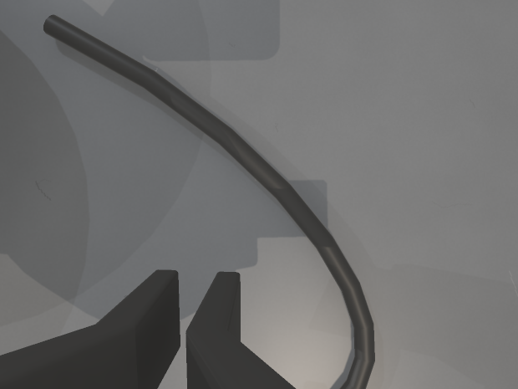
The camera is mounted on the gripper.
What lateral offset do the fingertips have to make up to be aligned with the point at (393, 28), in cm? 5.6 centimeters to the right, approximately.
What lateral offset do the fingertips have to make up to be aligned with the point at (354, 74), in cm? 4.2 centimeters to the right, approximately.
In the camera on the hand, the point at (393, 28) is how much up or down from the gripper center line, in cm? Looks like 7.6 centimeters up.
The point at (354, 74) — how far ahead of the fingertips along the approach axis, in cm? About 4.9 centimeters along the axis.
